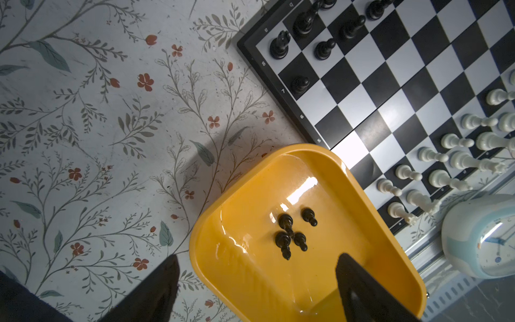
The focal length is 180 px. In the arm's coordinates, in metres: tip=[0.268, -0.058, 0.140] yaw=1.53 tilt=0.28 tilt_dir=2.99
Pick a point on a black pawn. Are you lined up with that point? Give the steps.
Black pawn: at (322, 50)
Spot straight below the gripper: (252, 186)
Error right in the picture ≈ 0.069 m
Error up in the picture ≈ 0.132 m
Picture right, in the arm's axes = (cos(yaw), sin(yaw)) = (cos(1.53), sin(1.53)) = (0.041, 0.999)
Picture up, in the arm's axes = (-sin(yaw), cos(yaw)) = (-0.999, 0.041)
Move = error right × picture right + error up × picture up = 0.069 × (0.041, 0.999) + 0.132 × (-0.999, 0.041) = (-0.129, 0.074) m
New position = tip + move = (0.268, -0.058) + (-0.129, 0.074) = (0.139, 0.016) m
Distance to move = √((-0.129)² + 0.074²) = 0.149 m
Lined up (within 0.02 m)? 0.149 ≥ 0.02, so no
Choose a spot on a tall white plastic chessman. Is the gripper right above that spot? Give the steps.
Tall white plastic chessman: at (396, 208)
Spot straight below the gripper: (252, 186)
Error right in the picture ≈ 0.169 m
Error up in the picture ≈ -0.024 m
Picture right, in the arm's axes = (cos(yaw), sin(yaw)) = (cos(1.53), sin(1.53)) = (0.041, 0.999)
Picture up, in the arm's axes = (-sin(yaw), cos(yaw)) = (-0.999, 0.041)
Move = error right × picture right + error up × picture up = 0.169 × (0.041, 0.999) + (-0.024) × (-0.999, 0.041) = (0.031, 0.168) m
New position = tip + move = (0.268, -0.058) + (0.031, 0.168) = (0.299, 0.110) m
Distance to move = √(0.031² + 0.168²) = 0.171 m
Lined up (within 0.02 m)? 0.171 ≥ 0.02, so no
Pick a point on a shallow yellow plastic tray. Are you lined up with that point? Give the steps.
Shallow yellow plastic tray: at (269, 287)
Spot straight below the gripper: (252, 186)
Error right in the picture ≈ 0.021 m
Error up in the picture ≈ -0.132 m
Picture right, in the arm's axes = (cos(yaw), sin(yaw)) = (cos(1.53), sin(1.53)) = (0.041, 0.999)
Picture up, in the arm's axes = (-sin(yaw), cos(yaw)) = (-0.999, 0.041)
Move = error right × picture right + error up × picture up = 0.021 × (0.041, 0.999) + (-0.132) × (-0.999, 0.041) = (0.133, 0.016) m
New position = tip + move = (0.268, -0.058) + (0.133, 0.016) = (0.401, -0.042) m
Distance to move = √(0.133² + 0.016²) = 0.134 m
Lined up (within 0.02 m)? 0.134 ≥ 0.02, so no
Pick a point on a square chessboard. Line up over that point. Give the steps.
Square chessboard: at (396, 86)
Spot straight below the gripper: (252, 186)
Error right in the picture ≈ 0.155 m
Error up in the picture ≈ 0.104 m
Picture right, in the arm's axes = (cos(yaw), sin(yaw)) = (cos(1.53), sin(1.53)) = (0.041, 0.999)
Picture up, in the arm's axes = (-sin(yaw), cos(yaw)) = (-0.999, 0.041)
Move = error right × picture right + error up × picture up = 0.155 × (0.041, 0.999) + 0.104 × (-0.999, 0.041) = (-0.098, 0.159) m
New position = tip + move = (0.268, -0.058) + (-0.098, 0.159) = (0.170, 0.101) m
Distance to move = √((-0.098)² + 0.159²) = 0.187 m
Lined up before the move (within 0.02 m)? 0.187 ≥ 0.02, so no
